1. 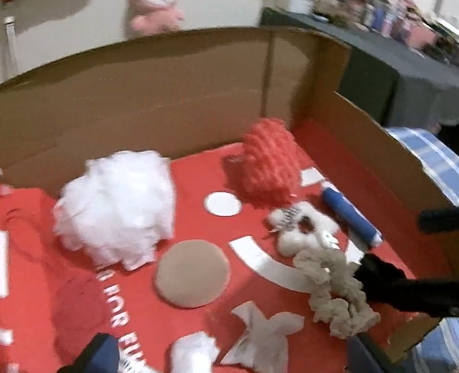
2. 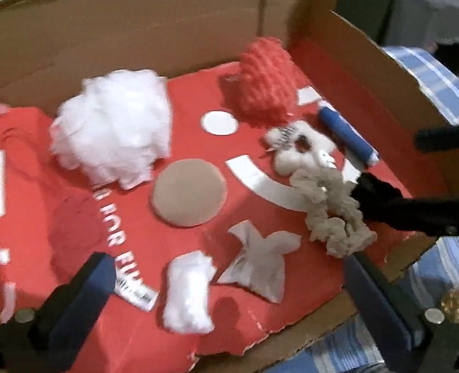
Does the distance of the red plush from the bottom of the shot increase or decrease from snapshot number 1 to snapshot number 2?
Increase.
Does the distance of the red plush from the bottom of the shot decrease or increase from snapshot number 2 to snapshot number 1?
Decrease.
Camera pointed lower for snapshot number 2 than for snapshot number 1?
Yes.
